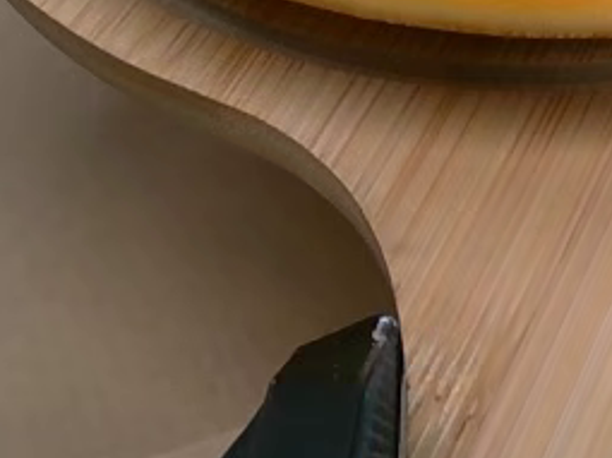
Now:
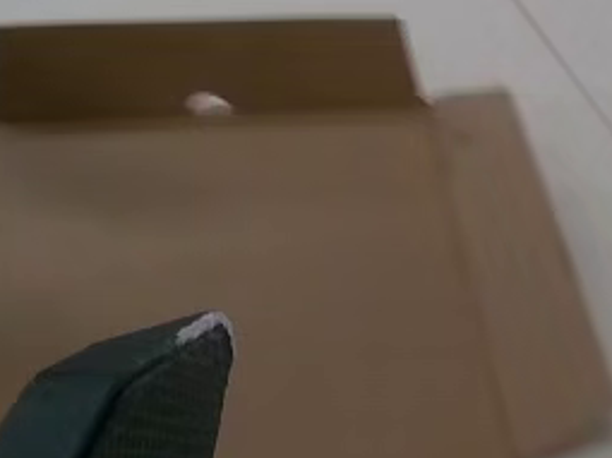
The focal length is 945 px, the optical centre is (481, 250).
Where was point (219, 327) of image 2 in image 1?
on the gripper
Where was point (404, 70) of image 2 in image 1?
out of view
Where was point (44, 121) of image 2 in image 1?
out of view
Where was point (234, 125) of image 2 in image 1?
out of view
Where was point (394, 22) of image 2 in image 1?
out of view
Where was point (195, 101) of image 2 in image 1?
out of view
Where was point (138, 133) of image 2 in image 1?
out of view
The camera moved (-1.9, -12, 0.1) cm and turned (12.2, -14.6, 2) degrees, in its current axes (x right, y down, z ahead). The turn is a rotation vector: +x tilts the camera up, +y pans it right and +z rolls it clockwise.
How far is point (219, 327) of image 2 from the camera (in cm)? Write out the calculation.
In image 1: it moves with the camera, so can't triangulate
Estimated depth ≈ 10.0 cm
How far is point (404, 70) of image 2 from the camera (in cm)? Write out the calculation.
In image 1: out of view, so can't triangulate
Estimated depth ≈ 44.7 cm
